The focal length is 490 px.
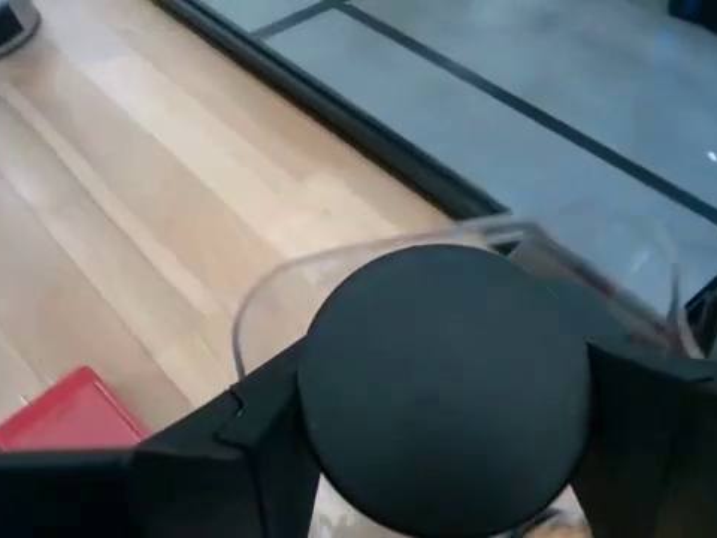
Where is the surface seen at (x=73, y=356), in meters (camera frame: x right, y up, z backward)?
(-0.151, -0.047, -0.268)

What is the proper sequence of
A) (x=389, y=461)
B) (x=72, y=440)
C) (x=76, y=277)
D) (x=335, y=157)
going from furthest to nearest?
(x=335, y=157)
(x=76, y=277)
(x=72, y=440)
(x=389, y=461)

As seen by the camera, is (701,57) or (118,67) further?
(701,57)

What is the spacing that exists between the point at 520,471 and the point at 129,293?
27.0cm

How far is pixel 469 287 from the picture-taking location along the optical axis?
81 mm

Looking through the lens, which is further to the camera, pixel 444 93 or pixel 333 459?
pixel 444 93

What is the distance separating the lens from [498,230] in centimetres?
19.8

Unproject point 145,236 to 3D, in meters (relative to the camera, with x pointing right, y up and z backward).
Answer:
(-0.133, 0.020, -0.314)

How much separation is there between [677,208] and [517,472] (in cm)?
171.3

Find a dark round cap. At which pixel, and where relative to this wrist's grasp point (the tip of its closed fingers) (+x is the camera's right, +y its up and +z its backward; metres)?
(439, 384), offset (-0.005, 0.000, 0.032)

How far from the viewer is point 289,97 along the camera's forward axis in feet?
1.29

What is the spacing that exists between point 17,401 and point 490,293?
26.7cm

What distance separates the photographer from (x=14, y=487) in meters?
0.04

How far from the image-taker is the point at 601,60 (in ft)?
6.27

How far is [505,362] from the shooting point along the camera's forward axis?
7.6cm

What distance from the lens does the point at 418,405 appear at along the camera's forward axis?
0.247 feet

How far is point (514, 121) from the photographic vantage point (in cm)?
168.2
